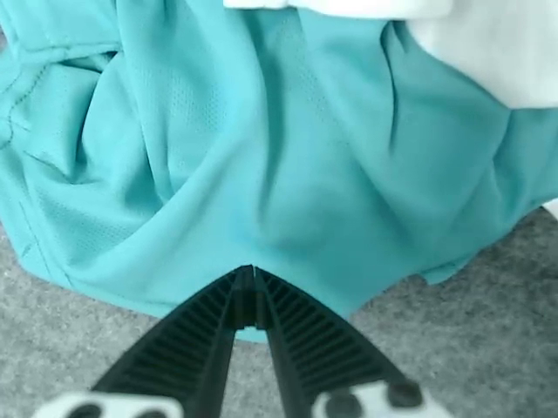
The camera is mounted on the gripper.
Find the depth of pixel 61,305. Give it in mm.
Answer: 159
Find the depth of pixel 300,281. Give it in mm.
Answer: 138
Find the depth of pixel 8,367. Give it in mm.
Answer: 164
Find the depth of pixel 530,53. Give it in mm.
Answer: 105
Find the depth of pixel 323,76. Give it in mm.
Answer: 109
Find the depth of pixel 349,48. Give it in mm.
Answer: 105
